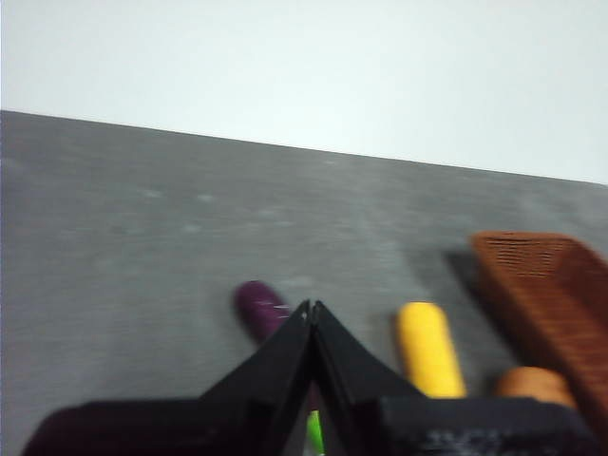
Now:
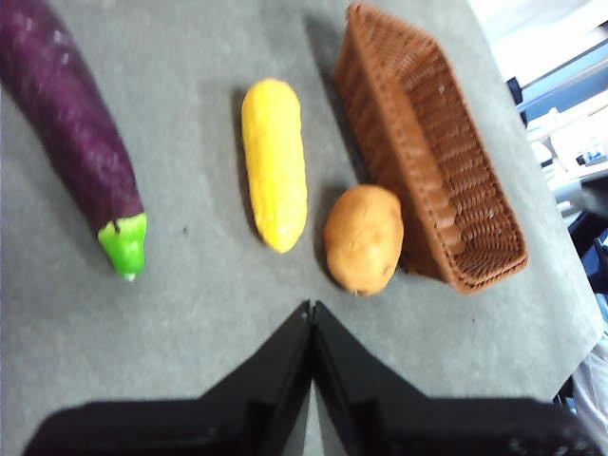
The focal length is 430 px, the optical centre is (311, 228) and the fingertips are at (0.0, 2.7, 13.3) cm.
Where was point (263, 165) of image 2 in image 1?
[413, 363]
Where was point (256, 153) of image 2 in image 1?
[408, 355]
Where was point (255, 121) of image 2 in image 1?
[403, 332]
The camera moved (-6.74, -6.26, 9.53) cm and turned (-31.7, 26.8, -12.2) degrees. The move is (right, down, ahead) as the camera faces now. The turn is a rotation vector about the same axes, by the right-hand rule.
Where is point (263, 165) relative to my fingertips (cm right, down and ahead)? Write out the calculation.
In image 1: (413, 363)
Lens distortion: small
Without the rotation = (413, 363) rotated by (31.7, -26.8, 12.2) degrees = (200, 112)
Disparity in x = 200 - 263 = -63 px
Pixels from centre = 200 - 311 = -111 px
Depth = (focal length * move right - pixels from centre * move ahead) / disparity = (430 * (-6.74) - (-111) * 9.53) / (-63) = (-2898.2 - (-1057.83)) / (-63) = -1840.37 / (-63) = 29.2 cm
Right of the camera = (x - centre x) * depth / focal length = (263 - 311) * 29.2 / 430 = -3.3 cm
Down from the camera = (y - centre y) * depth / focal length = (165 - 228) * 29.2 / 430 = -4.3 cm
From the fingertips = (right, down, depth) - fingertips = (-3.3, -4.3, 29.2) - (0.0, 2.7, 13.3) = (-3.3, -7.0, 15.9) cm
Would closing now pinch that exact spot? no
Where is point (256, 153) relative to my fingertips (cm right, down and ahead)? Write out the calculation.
In image 1: (408, 355)
Lens distortion: small
Without the rotation = (408, 355) rotated by (31.7, -26.8, 12.2) degrees = (196, 103)
Disparity in x = 196 - 256 = -60 px
Pixels from centre = 196 - 311 = -115 px
Depth = (focal length * move right - pixels from centre * move ahead) / disparity = (430 * (-6.74) - (-115) * 9.53) / (-60) = (-2898.2 - (-1095.95)) / (-60) = -1802.25 / (-60) = 30.0 cm
Right of the camera = (x - centre x) * depth / focal length = (256 - 311) * 30.0 / 430 = -3.8 cm
Down from the camera = (y - centre y) * depth / focal length = (153 - 228) * 30.0 / 430 = -5.2 cm
From the fingertips = (right, down, depth) - fingertips = (-3.8, -5.2, 30.0) - (0.0, 2.7, 13.3) = (-3.8, -7.9, 16.7) cm
Would closing now pinch that exact spot? no
